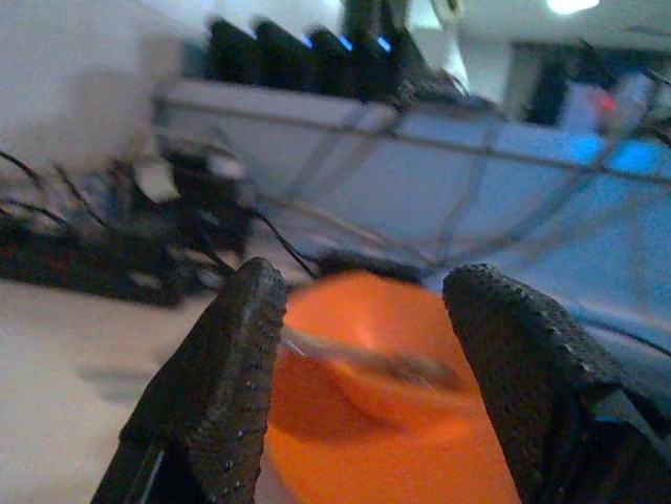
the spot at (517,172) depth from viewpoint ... 52.1 centimetres
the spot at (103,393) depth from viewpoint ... 27.3 centimetres
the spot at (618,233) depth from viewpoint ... 49.4 centimetres
